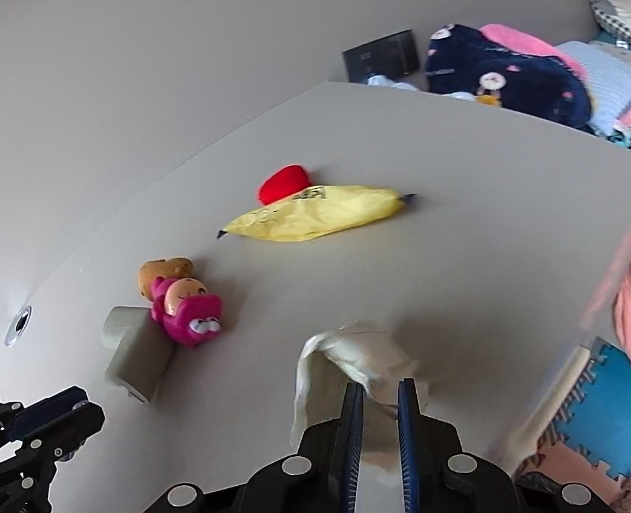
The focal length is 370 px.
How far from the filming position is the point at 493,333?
173 millimetres

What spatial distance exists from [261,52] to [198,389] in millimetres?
465

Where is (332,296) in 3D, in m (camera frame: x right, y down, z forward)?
(0.010, 0.024, 0.226)

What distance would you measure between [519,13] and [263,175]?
0.930 metres

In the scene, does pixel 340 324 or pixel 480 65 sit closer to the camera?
pixel 340 324

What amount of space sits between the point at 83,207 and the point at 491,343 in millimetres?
486

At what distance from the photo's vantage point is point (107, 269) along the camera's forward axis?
1.168 ft

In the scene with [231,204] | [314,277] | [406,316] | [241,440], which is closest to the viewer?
[241,440]

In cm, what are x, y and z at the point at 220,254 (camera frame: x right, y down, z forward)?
(-7.8, -0.3, 29.7)

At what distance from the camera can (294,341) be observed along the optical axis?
0.211 m

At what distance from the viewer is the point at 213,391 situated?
204 mm

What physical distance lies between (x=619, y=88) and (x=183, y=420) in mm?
991

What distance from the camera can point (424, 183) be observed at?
0.917 ft

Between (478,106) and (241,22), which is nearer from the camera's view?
(478,106)

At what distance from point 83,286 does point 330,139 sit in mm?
314

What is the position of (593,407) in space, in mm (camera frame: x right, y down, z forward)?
(683, 365, 676)

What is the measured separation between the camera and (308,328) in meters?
0.214

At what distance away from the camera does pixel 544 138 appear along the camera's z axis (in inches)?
11.15

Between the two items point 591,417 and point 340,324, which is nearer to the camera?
point 340,324

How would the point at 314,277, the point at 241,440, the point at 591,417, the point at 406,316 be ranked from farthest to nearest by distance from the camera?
the point at 591,417 → the point at 314,277 → the point at 406,316 → the point at 241,440

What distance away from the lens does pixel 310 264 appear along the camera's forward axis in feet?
0.831

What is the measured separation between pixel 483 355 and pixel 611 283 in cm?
10.7

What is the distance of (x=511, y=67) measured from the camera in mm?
470
